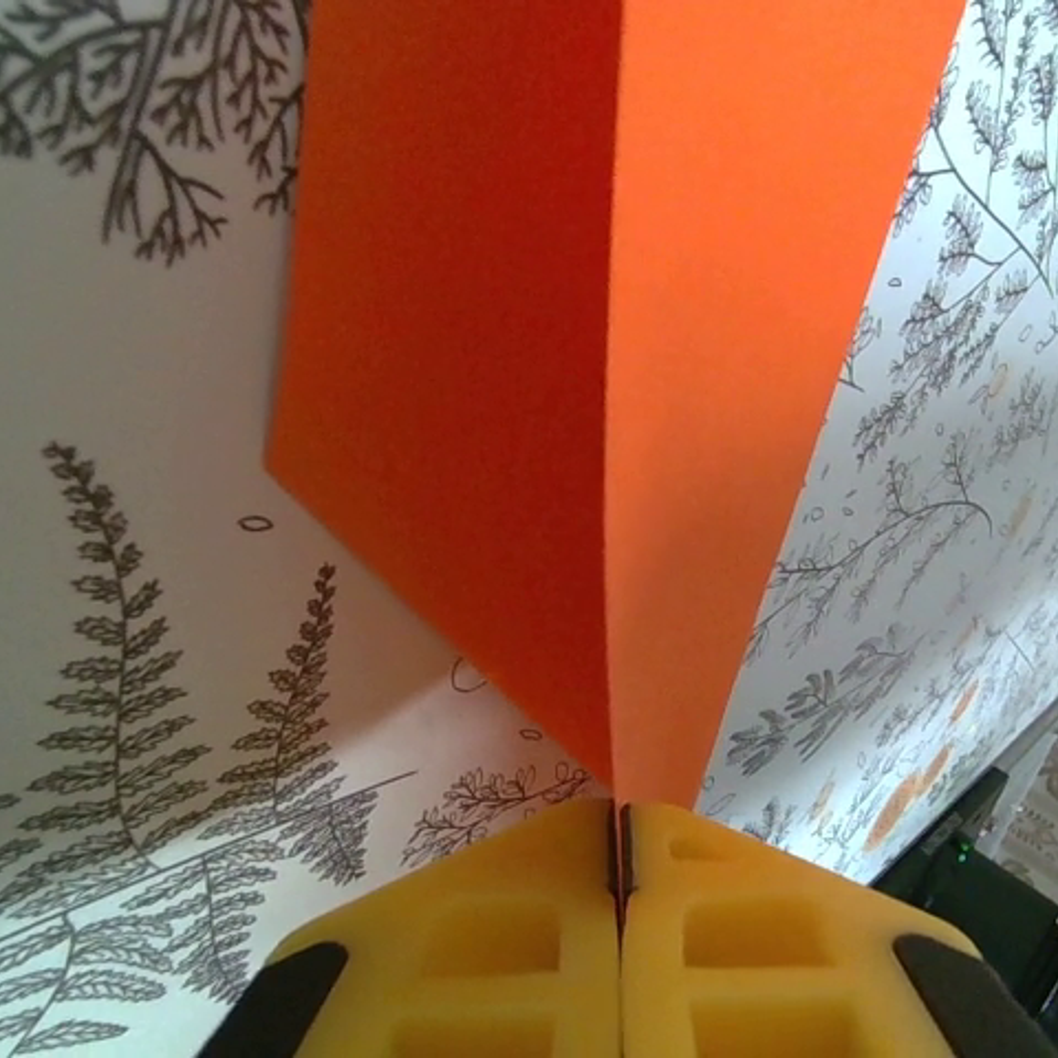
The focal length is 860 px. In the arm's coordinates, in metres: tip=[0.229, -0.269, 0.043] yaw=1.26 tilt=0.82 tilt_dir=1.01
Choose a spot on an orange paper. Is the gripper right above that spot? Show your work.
Orange paper: at (591, 221)
Going straight down, the gripper lands at: (448, 705)
Offset right in the image ≈ -0.001 m
Offset up in the image ≈ 0.067 m
Image right, in the arm's axes = (cos(yaw), sin(yaw)) = (cos(1.26), sin(1.26)) = (0.306, 0.952)
Image up, in the arm's axes = (-sin(yaw), cos(yaw)) = (-0.952, 0.306)
Move = offset right * image right + offset up * image up = -0.001 * (0.306, 0.952) + 0.067 * (-0.952, 0.306) = (-0.064, 0.020) m
Target = tip + move = (0.229, -0.269) + (-0.064, 0.020) = (0.165, -0.249) m
Length of the move = sqrt((-0.064)^2 + 0.020^2) = 0.067 m
Lined up (within 0.02 m)? 0.067 >= 0.02, so no
